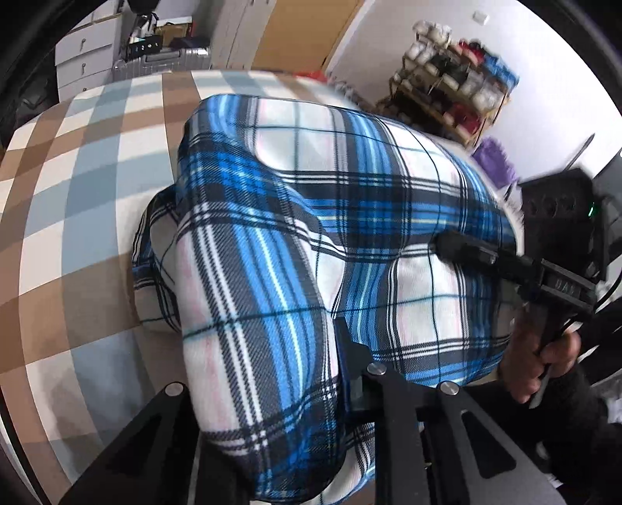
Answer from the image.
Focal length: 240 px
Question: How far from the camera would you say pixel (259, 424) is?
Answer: Maybe 5.1 cm.

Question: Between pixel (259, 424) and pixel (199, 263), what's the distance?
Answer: Around 4.6 cm, point to point.

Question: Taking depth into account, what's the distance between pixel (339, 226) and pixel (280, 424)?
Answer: 10.4 cm or so.

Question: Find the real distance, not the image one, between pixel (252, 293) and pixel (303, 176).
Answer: They're about 8.0 cm apart.

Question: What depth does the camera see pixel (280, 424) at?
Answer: I'd estimate 5.4 cm.

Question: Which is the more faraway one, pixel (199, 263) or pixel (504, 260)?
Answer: The farther one is pixel (504, 260).

